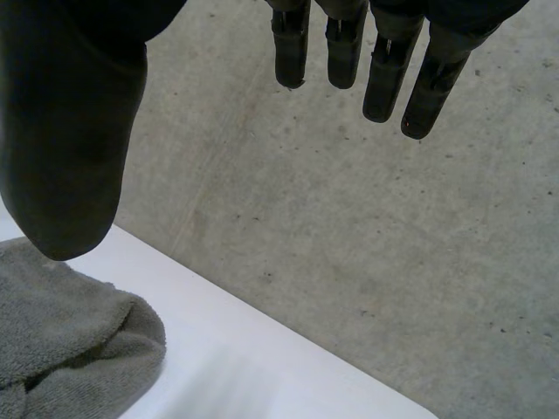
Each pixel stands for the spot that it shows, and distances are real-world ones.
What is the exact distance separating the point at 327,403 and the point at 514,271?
408 mm

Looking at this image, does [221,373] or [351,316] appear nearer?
[221,373]

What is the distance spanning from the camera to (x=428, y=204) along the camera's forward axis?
24.99 inches

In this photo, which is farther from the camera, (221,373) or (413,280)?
(413,280)

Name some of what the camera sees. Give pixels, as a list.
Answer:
- towel (61, 350)

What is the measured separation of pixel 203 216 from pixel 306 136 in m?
0.266

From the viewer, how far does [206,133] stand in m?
0.705

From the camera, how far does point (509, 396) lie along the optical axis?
63.6 cm

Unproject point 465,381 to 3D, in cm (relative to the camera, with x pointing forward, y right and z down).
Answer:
(64.9, 35.9, 33.3)

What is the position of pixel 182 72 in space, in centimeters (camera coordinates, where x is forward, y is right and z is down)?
(70.3, -19.4, -27.6)

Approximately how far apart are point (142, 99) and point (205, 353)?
52.2cm

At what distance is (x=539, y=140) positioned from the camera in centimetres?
59.1

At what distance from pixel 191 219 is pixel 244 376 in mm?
336

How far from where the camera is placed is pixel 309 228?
2.234 ft

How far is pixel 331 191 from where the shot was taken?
667 millimetres

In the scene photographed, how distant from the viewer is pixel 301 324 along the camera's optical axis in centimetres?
70.1

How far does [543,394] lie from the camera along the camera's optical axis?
0.625 m
